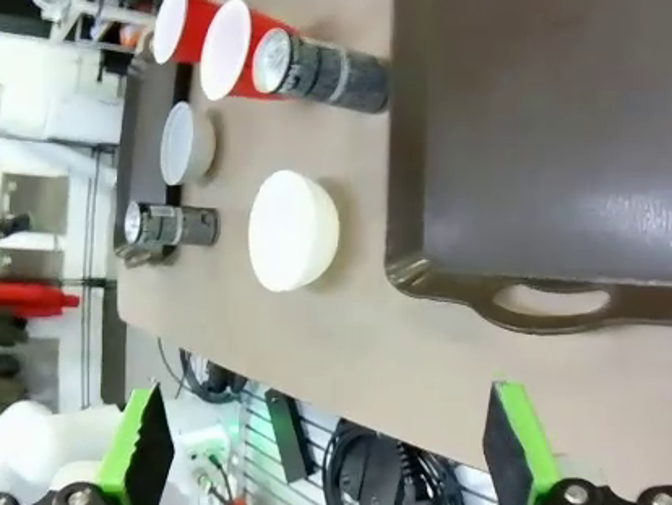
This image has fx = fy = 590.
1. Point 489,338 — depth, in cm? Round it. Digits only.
41
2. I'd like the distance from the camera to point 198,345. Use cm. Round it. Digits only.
81
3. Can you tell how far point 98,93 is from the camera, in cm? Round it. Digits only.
373
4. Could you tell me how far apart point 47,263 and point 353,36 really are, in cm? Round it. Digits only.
378
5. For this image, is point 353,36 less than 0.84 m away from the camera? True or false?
true
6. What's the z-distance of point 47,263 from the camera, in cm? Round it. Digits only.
374
